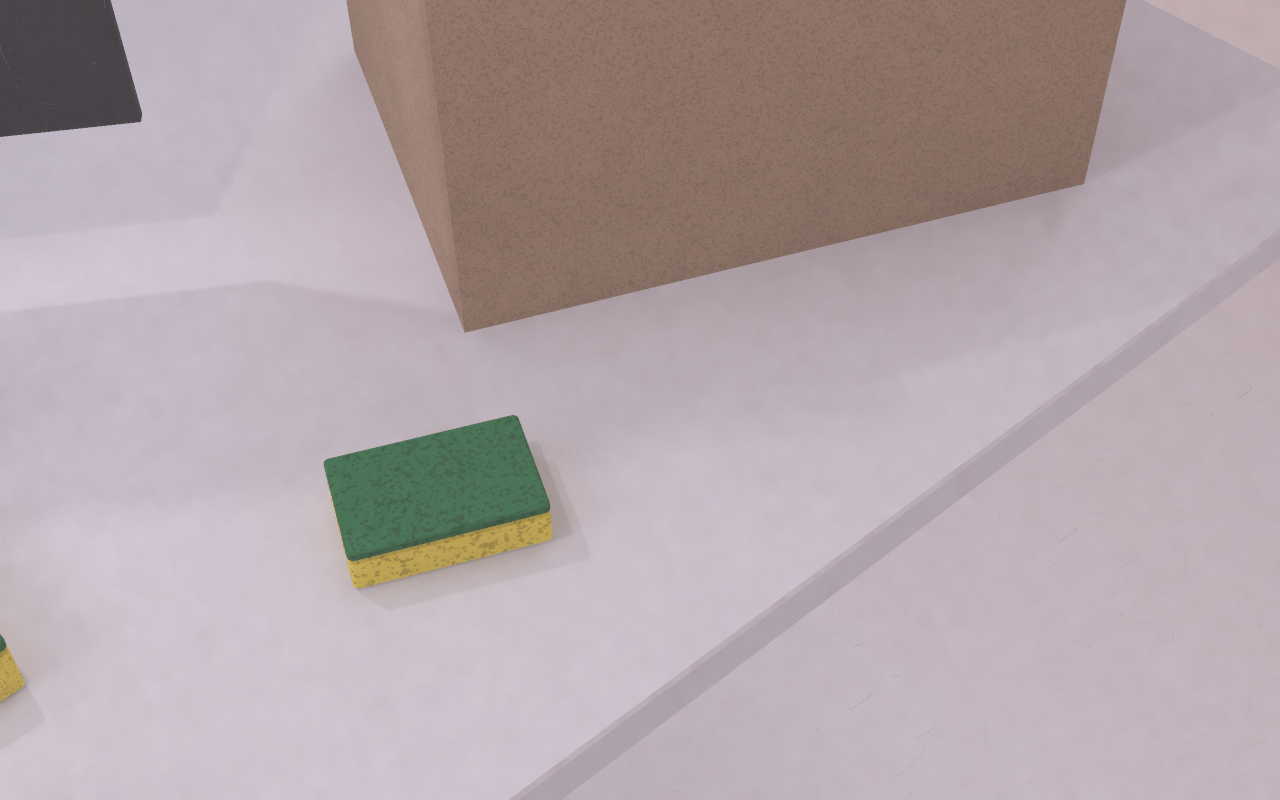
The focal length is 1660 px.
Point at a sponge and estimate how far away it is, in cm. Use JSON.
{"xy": [437, 500], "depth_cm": 82.6}
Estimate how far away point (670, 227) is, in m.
0.948
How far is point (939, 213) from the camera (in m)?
1.013
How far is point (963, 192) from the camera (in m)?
1.008
